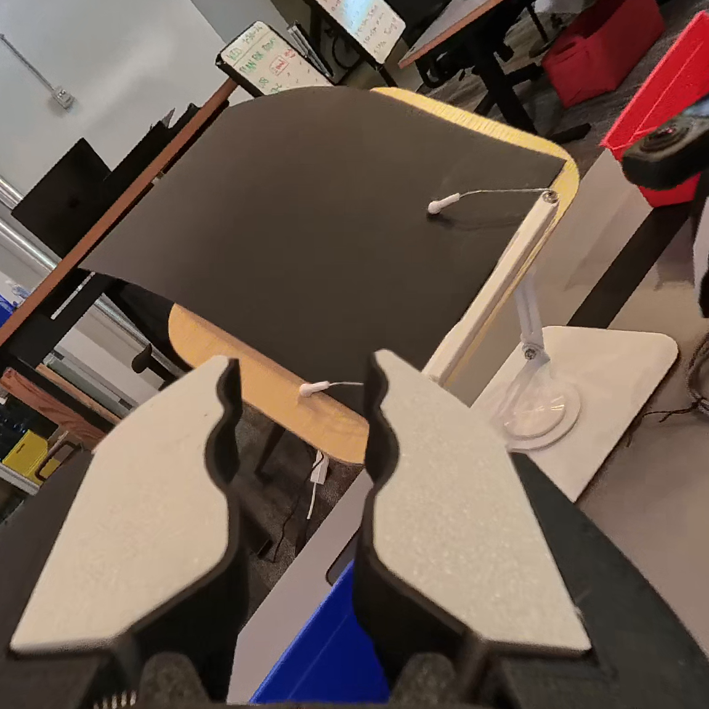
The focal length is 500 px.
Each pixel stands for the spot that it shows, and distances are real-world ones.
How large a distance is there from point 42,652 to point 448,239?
413mm

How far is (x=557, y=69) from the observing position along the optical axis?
8.759 ft

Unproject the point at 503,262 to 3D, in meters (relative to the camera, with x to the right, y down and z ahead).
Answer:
(0.110, -0.067, 0.403)

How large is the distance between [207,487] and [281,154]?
0.492m

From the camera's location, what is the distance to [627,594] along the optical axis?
0.069m

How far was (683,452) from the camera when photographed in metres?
0.403

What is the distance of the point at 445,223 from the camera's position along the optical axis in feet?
1.437

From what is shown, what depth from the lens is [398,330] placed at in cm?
39.3

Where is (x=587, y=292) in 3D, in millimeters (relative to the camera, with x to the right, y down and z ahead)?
(256, -64, 599)

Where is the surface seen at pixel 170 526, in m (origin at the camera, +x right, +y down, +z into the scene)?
(-0.029, 0.027, 0.072)

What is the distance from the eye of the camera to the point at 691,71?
0.638 meters

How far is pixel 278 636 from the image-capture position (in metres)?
0.523

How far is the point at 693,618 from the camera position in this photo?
12.73 inches

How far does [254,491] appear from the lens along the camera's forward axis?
7.214 feet

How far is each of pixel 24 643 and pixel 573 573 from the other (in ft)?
0.241
